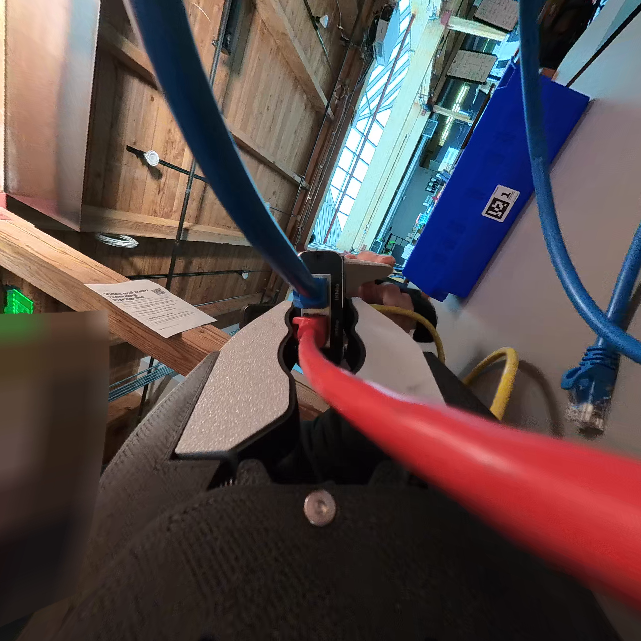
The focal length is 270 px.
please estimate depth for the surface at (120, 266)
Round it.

283 cm

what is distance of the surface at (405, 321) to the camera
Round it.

27 cm

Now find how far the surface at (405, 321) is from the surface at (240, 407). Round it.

22 cm

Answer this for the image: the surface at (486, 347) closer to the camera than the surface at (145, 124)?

yes

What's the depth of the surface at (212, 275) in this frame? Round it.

432 cm

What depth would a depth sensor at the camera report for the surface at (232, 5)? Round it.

226 cm

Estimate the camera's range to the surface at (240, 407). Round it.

7 cm

